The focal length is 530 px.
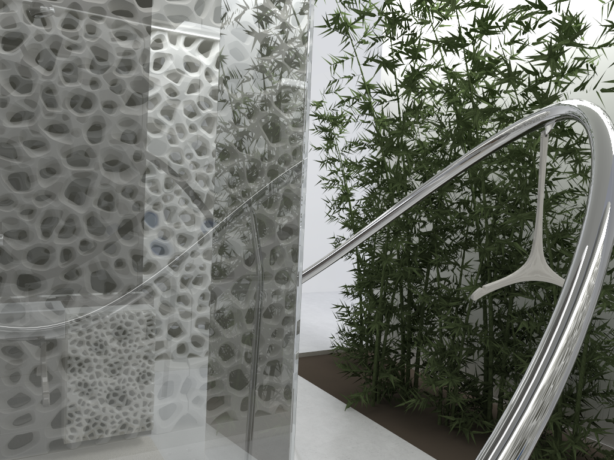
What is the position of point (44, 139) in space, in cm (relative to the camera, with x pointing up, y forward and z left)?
(22, 129, 64)

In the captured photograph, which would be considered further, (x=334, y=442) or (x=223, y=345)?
(x=334, y=442)

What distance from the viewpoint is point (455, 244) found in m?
4.23

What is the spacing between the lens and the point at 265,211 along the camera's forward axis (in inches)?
63.1

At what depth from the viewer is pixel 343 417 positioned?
4.05 meters

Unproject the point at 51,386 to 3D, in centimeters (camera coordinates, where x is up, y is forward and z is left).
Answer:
(-39, 134, 64)

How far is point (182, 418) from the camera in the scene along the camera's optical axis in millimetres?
1514

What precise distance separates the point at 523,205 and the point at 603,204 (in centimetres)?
284

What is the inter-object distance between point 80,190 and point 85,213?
0.19 feet

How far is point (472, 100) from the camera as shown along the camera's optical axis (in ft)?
11.2

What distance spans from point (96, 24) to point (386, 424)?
359 centimetres

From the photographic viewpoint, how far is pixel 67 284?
4.40 feet

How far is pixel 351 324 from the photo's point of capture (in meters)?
4.54

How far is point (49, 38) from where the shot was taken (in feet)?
4.22

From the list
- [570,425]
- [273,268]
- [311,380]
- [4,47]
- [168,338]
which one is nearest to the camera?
[4,47]

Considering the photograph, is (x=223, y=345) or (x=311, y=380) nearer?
(x=223, y=345)

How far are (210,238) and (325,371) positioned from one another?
409 centimetres

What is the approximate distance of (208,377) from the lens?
5.07 feet

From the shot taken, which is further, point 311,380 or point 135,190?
point 311,380

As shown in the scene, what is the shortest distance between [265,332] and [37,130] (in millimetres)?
838

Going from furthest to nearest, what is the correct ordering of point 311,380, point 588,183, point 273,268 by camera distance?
1. point 311,380
2. point 588,183
3. point 273,268

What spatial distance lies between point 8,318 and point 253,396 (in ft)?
2.34

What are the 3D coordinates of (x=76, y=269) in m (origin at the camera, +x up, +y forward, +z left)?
(-0.10, 1.35, 0.58)
